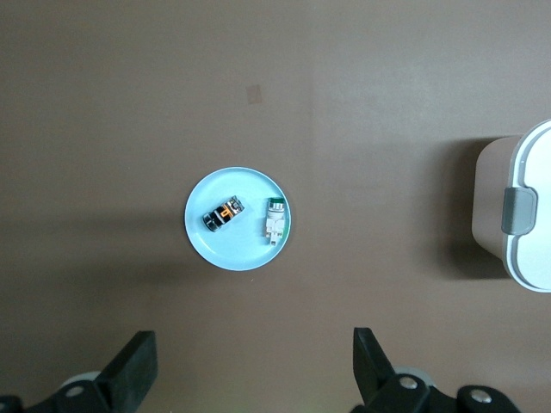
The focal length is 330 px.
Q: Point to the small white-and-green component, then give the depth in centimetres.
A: (274, 220), 56.7 cm
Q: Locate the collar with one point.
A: I don't see any collar in this image.
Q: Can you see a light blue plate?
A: yes
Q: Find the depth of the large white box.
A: about 44.8 cm
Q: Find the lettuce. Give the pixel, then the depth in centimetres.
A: I don't see the lettuce anywhere in the frame.
